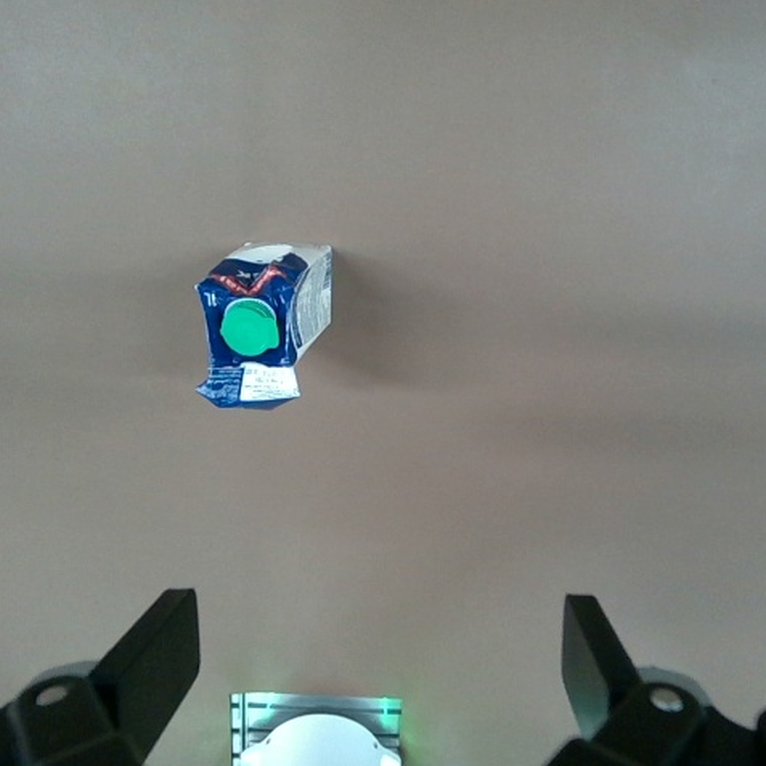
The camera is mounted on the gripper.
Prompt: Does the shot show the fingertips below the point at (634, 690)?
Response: no

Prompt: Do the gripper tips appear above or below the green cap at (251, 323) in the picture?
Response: below

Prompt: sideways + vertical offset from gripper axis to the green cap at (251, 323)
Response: left: 9.4 centimetres / up: 7.1 centimetres

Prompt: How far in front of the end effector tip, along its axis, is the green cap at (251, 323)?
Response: 22.2 centimetres

